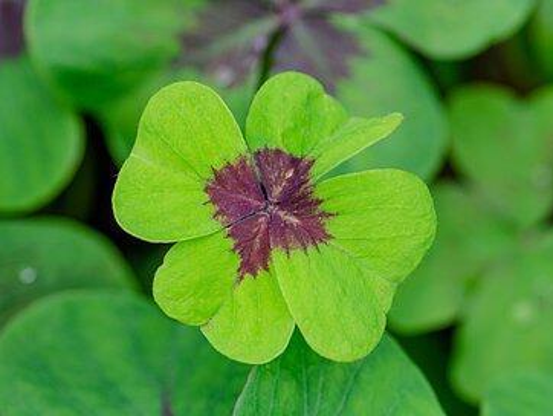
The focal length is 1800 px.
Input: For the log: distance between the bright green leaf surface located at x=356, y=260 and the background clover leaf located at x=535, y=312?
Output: 7.6 centimetres.
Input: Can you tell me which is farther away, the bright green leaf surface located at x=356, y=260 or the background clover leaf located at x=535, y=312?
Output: The background clover leaf.
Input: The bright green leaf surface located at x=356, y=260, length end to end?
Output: 2.3 centimetres.
